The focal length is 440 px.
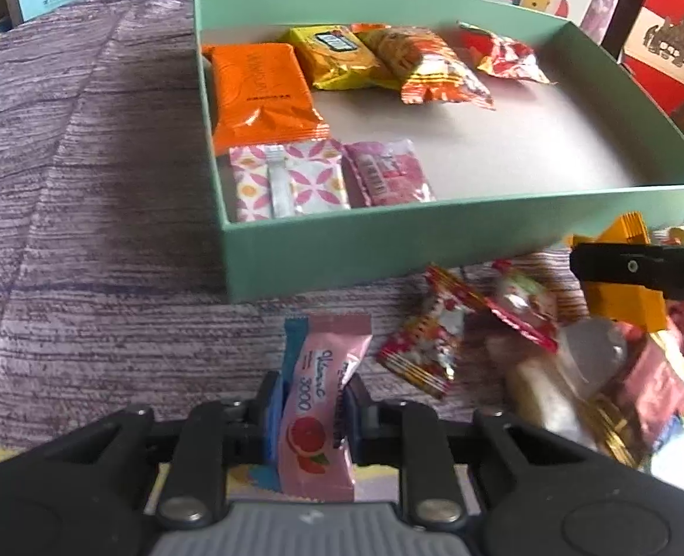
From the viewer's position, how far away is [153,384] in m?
0.172

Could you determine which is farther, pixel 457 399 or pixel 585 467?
pixel 457 399

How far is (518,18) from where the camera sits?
35.4cm

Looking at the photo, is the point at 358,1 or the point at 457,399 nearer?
the point at 457,399

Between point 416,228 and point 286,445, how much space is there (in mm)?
104

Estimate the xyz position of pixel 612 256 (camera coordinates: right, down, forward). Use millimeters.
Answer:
(107, -8, 148)

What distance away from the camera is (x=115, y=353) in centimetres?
17.5

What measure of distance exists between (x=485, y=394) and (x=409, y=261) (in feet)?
0.244

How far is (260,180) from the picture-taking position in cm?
22.2

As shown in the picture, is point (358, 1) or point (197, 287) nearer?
point (197, 287)

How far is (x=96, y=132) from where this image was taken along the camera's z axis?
0.244 metres

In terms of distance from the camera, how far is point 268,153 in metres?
0.231

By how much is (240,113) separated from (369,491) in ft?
0.675

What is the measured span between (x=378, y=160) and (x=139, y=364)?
0.553 feet

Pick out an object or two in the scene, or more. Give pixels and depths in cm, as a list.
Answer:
- pink grapefruit sachet [326, 364]: 13.5 cm
- green box [469, 247]: 21.4 cm

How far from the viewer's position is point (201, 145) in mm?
249

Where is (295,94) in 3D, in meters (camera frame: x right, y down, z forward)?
(-0.027, -0.112, 0.249)

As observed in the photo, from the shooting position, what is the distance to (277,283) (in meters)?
0.191
